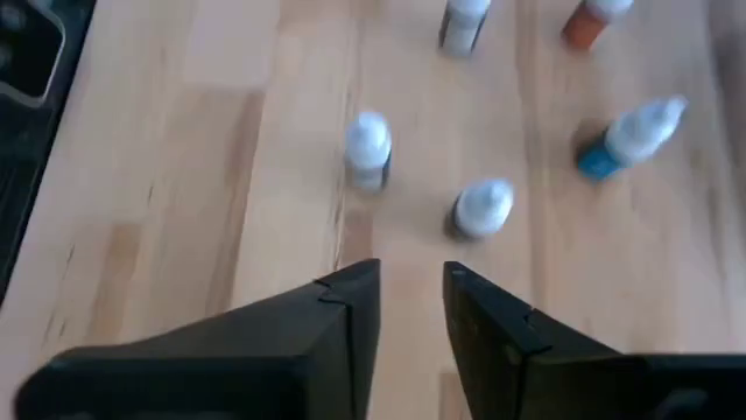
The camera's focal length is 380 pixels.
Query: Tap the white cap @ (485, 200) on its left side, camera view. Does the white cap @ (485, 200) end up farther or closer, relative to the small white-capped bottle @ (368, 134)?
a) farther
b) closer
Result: a
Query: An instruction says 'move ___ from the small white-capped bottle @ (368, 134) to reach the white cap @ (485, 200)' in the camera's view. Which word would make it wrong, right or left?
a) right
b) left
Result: b
